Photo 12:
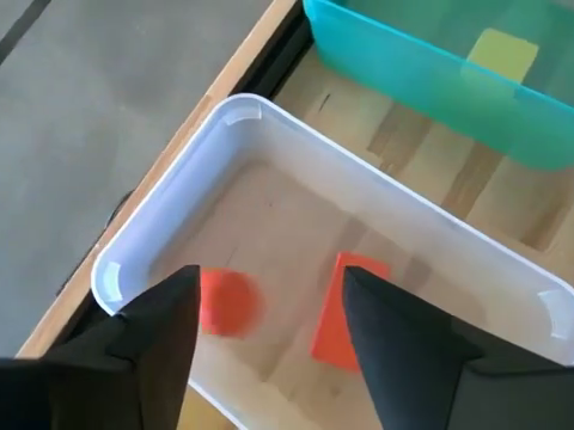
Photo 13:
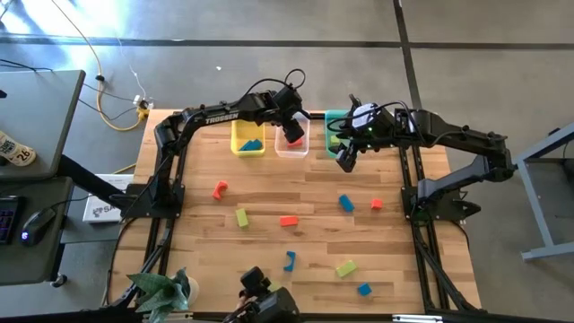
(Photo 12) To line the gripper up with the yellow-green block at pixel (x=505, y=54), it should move 5.1 inches right and 2.7 inches up.
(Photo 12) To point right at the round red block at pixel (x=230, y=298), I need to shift 0.7 inches left and 2.7 inches down.
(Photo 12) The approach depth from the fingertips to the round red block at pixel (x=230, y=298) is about 4.2 inches.
